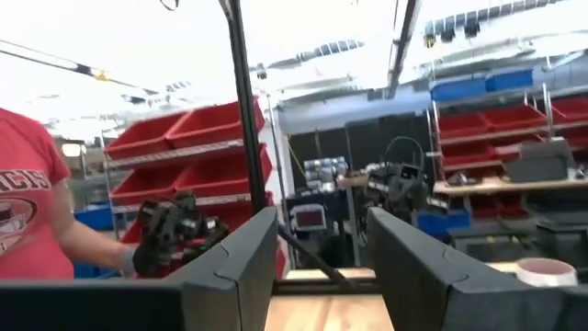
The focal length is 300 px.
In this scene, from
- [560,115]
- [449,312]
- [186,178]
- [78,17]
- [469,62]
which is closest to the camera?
[449,312]

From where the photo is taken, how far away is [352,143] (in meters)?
4.538

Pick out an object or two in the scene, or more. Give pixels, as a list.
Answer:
- red shirt (28,221)

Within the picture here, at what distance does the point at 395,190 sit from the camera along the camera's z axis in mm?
630

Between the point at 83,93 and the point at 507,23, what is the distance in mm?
5133

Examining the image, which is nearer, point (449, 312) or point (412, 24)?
point (449, 312)

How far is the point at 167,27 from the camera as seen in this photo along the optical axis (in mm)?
2535

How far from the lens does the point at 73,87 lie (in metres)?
3.163

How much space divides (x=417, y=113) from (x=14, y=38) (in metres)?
4.630

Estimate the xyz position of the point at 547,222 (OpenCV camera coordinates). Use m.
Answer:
(1.954, 0.429, 2.275)

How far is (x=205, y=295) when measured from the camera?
0.041 meters

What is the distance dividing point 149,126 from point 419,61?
376.2 centimetres

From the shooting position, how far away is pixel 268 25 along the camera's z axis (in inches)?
129.99

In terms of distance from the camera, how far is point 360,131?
4.550 meters

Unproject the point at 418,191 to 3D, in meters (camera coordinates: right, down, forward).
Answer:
(0.248, 0.050, 0.595)

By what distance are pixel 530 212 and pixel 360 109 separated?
8.984 ft

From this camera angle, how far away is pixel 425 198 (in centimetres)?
63.1

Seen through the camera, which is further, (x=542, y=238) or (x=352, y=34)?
(x=352, y=34)
